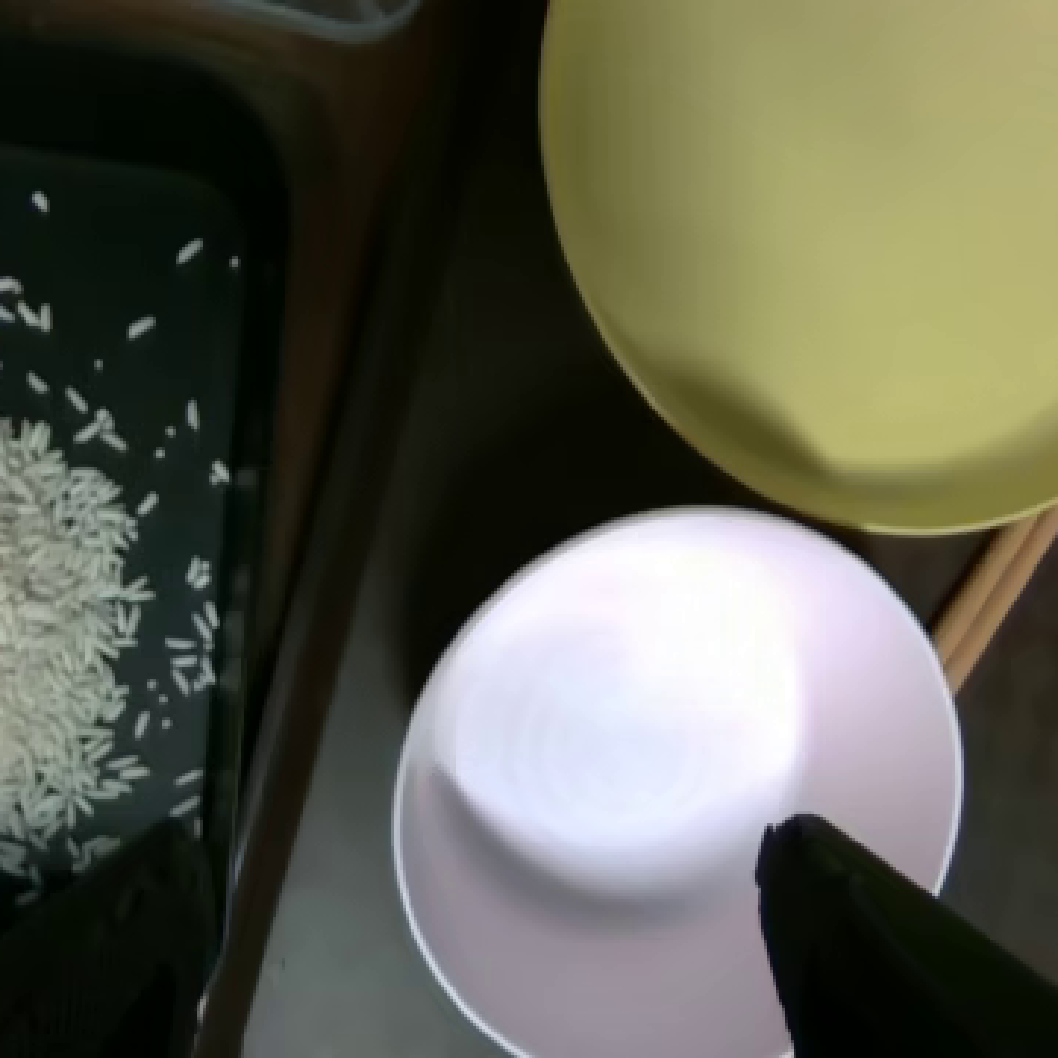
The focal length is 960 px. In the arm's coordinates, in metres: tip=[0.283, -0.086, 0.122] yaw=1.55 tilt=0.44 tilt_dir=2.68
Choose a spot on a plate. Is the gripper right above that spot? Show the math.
Plate: pixel (915, 201)
Spot straight below the gripper: (364, 639)
Error right in the image ≈ 0.135 m
Error up in the image ≈ 0.108 m
Image right, in the arm's axes = (cos(yaw), sin(yaw)) = (cos(1.55), sin(1.55)) = (0.021, 1.000)
Image up, in the arm's axes = (-sin(yaw), cos(yaw)) = (-1.000, 0.021)
Move = error right × image right + error up × image up = 0.135 × (0.021, 1.000) + 0.108 × (-1.000, 0.021) = (-0.105, 0.137) m
Target = tip + move = (0.283, -0.086) + (-0.105, 0.137) = (0.178, 0.051) m
Length of the move = √((-0.105)² + 0.137²) = 0.173 m
Lined up (within 0.02 m)? 0.173 ≥ 0.02, so no
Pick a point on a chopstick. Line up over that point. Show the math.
Chopstick: pixel (1006, 568)
Spot straight below the gripper: (364, 639)
Error right in the image ≈ 0.168 m
Error up in the image ≈ 0.015 m
Image right, in the arm's axes = (cos(yaw), sin(yaw)) = (cos(1.55), sin(1.55)) = (0.021, 1.000)
Image up, in the arm's axes = (-sin(yaw), cos(yaw)) = (-1.000, 0.021)
Move = error right × image right + error up × image up = 0.168 × (0.021, 1.000) + 0.015 × (-1.000, 0.021) = (-0.011, 0.168) m
Target = tip + move = (0.283, -0.086) + (-0.011, 0.168) = (0.272, 0.082) m
Length of the move = √((-0.011)² + 0.168²) = 0.168 m
Lined up before moving (within 0.02 m)? 0.168 ≥ 0.02, so no
